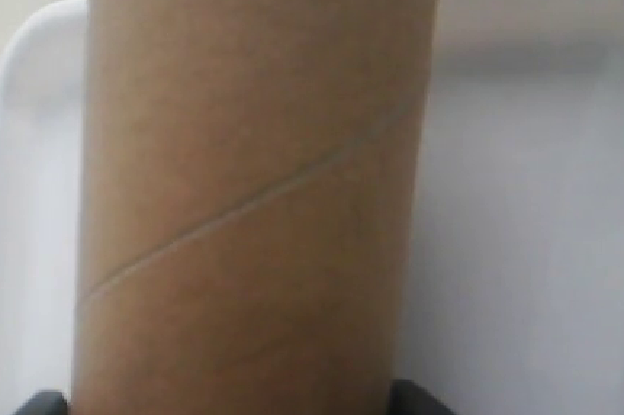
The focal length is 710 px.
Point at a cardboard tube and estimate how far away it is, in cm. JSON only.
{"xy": [256, 105], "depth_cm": 8.7}
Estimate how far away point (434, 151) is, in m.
0.136
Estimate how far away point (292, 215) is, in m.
0.089
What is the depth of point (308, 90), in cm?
8.8
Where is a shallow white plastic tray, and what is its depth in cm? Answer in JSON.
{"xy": [546, 325], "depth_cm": 12.2}
